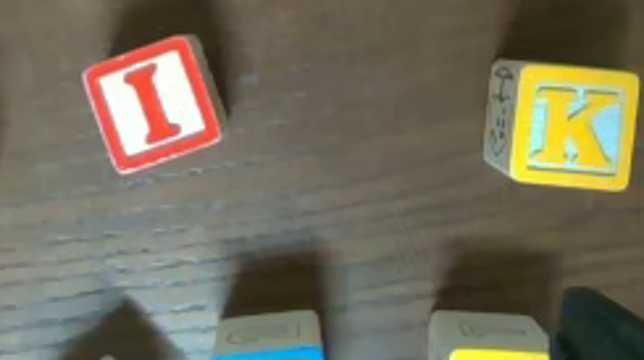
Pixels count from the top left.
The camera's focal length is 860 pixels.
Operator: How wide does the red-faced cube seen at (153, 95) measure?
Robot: 32 millimetres
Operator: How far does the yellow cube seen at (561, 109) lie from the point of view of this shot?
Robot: 216 millimetres
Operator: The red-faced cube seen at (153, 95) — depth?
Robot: 224 millimetres
